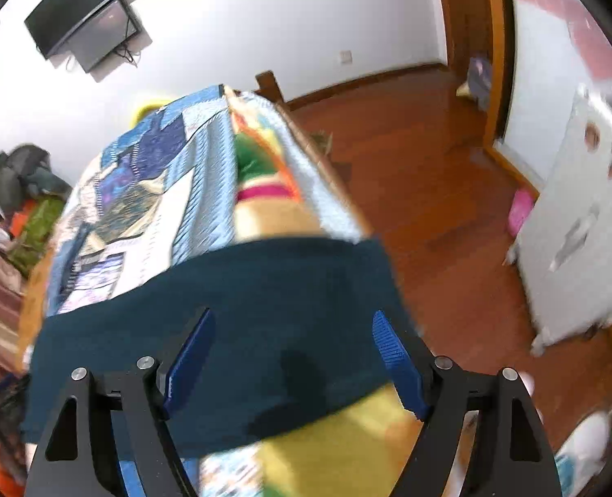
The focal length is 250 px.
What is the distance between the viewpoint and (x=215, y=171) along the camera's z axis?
0.35m

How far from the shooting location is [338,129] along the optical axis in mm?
1245

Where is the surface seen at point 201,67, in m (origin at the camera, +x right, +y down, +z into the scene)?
(-0.588, -1.051, 1.091)

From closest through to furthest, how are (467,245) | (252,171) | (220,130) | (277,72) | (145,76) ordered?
(252,171) < (220,130) < (467,245) < (145,76) < (277,72)

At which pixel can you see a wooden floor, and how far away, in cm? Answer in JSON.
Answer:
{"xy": [442, 182], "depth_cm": 90.4}

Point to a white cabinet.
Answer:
(577,222)

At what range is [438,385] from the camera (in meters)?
0.06

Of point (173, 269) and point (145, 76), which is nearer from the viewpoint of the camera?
point (173, 269)

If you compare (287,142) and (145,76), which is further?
(145,76)

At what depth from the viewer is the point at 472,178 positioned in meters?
0.87

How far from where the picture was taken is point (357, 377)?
0.534 feet

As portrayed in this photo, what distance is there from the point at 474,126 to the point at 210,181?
1.38 metres

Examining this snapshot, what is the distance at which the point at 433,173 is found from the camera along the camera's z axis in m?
0.94

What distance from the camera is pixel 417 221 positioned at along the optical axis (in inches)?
33.51

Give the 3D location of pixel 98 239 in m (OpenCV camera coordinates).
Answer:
(-0.435, -0.020, 0.397)

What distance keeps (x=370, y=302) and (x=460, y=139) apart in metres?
1.21

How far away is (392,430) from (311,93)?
1.73 m

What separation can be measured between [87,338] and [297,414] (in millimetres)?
259

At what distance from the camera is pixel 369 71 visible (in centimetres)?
142.8
